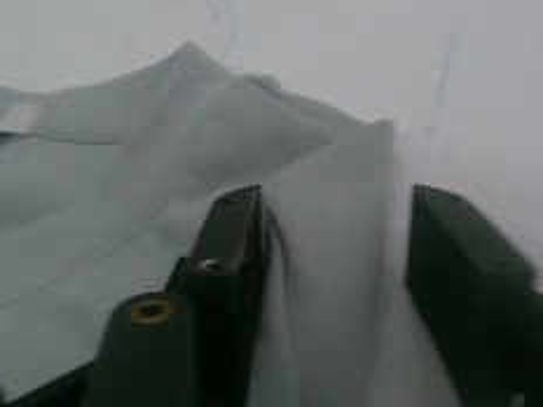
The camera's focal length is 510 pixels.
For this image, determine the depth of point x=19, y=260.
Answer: Looks like 13.2 cm.
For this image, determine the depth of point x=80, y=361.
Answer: Looks like 10.5 cm.
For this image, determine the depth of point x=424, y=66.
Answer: Looks like 13.7 cm.
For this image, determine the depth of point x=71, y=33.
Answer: Looks like 20.5 cm.
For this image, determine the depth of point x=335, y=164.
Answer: Looks like 10.8 cm.
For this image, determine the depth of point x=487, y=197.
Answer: Looks like 11.3 cm.
